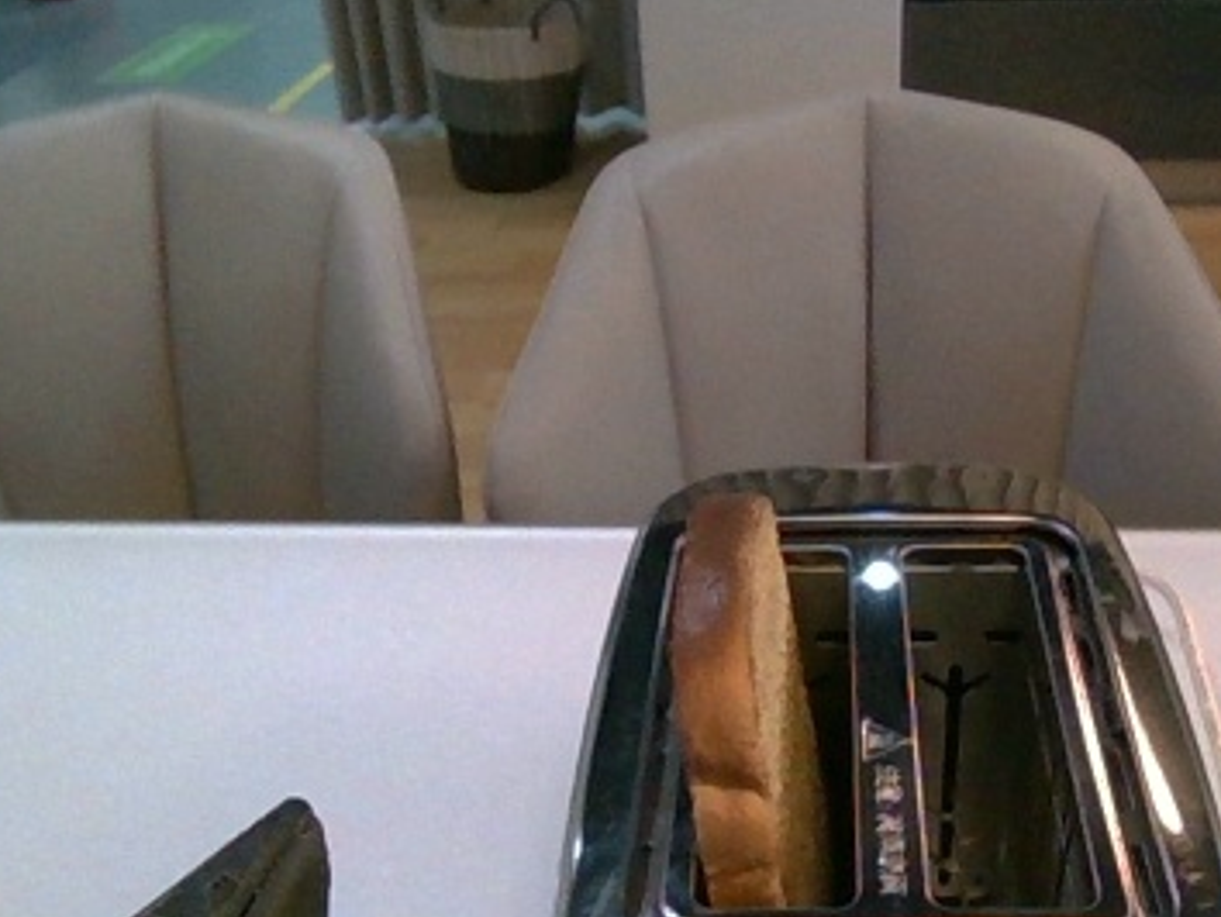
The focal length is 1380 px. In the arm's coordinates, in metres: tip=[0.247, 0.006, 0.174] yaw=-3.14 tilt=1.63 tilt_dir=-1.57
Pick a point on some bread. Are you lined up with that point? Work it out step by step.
Bread: pixel (736, 694)
Where the gripper would land if lowered straight down: below the picture
Gap right in the picture ≈ -0.021 m
Gap up in the picture ≈ 0.171 m
Picture right, in the arm's axes = (cos(yaw), sin(yaw)) = (cos(-3.14), sin(-3.14)) = (-1.000, -0.002)
Picture up, in the arm's axes = (-sin(yaw), cos(yaw)) = (0.002, -1.000)
Move = gap right × picture right + gap up × picture up = -0.021 × (-1.000, -0.002) + 0.171 × (0.002, -1.000) = (0.021, -0.171) m
Goal = tip + move = (0.247, 0.006) + (0.021, -0.171) = (0.268, -0.165) m
Length of the move = √(0.021² + (-0.171)²) = 0.172 m
Lined up (within 0.02 m)? 0.172 ≥ 0.02, so no
